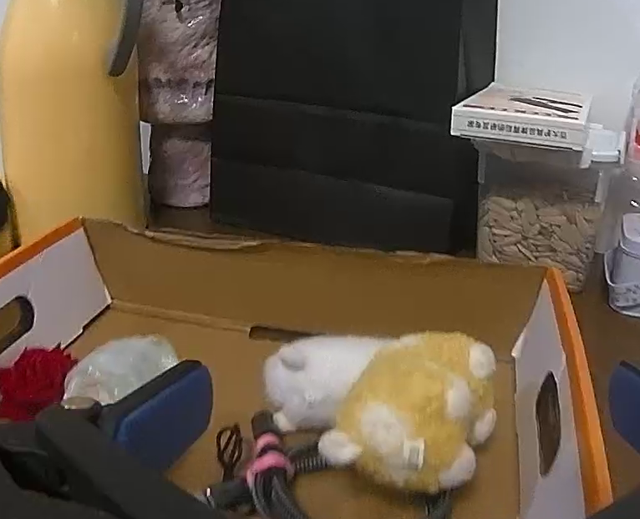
Q: What's the z-distance of the surface at (448, 116) from the camera?
A) 24.3 cm
B) 47.9 cm
C) 17.3 cm
D) 34.1 cm
A: B) 47.9 cm
Q: Measure how far the surface at (579, 137) and the surface at (631, 109) are from each other.
A) 6.2 cm
B) 29.5 cm
C) 64.6 cm
D) 13.5 cm
A: D) 13.5 cm
Q: Of the surface at (579, 137) and the surface at (479, 50), which lies nearer to the camera?
A) the surface at (579, 137)
B) the surface at (479, 50)
A: A) the surface at (579, 137)
Q: Which object, the surface at (10, 269) or the surface at (631, 109), has more distance to the camera?
A) the surface at (631, 109)
B) the surface at (10, 269)
A: A) the surface at (631, 109)
Q: Does the surface at (350, 196) appear deeper in the image than the surface at (562, 103)?
A) No
B) Yes
A: B) Yes
